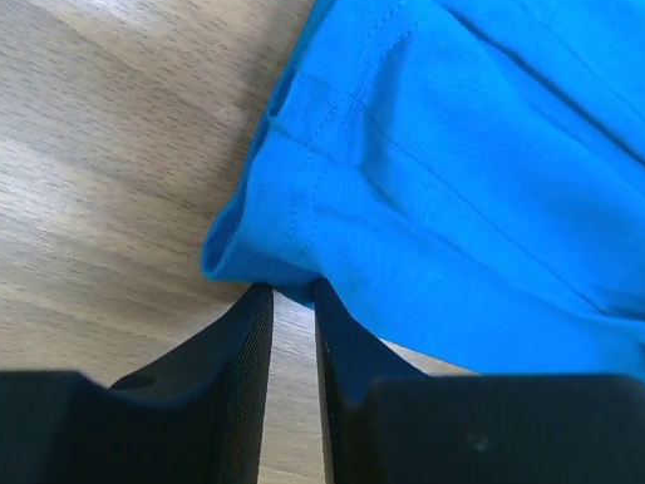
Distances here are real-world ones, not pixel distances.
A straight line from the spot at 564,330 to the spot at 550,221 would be 51 millimeters long.
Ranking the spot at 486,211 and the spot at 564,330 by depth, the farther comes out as the spot at 564,330.
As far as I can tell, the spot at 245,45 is 125 millimeters from the camera.
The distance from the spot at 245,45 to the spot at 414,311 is 101 millimeters.
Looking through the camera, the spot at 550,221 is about 169 millimeters away.
